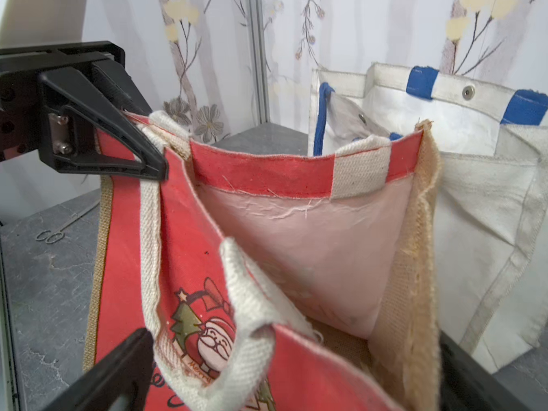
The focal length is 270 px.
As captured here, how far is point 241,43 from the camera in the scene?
82.2cm

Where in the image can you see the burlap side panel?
[414, 268]

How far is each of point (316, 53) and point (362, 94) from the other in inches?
17.03

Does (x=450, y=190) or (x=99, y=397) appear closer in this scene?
(x=99, y=397)

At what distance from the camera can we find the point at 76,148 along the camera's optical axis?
0.613 ft

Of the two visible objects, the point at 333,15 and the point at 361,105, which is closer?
the point at 361,105

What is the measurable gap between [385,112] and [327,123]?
0.385 ft

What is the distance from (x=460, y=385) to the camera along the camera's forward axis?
68 millimetres

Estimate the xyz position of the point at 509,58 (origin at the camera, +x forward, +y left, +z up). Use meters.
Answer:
(0.454, -0.412, 0.239)

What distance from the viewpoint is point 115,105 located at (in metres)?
0.187

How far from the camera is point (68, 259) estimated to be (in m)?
0.471

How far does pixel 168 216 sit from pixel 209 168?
4.6 cm

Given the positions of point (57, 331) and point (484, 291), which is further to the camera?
point (57, 331)

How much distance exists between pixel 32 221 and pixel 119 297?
507 millimetres

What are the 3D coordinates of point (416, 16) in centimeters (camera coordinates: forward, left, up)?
(52.7, -29.0, 35.6)

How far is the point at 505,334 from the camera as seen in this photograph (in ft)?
0.948

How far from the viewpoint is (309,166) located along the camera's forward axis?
158mm

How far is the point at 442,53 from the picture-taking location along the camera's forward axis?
1.708 ft
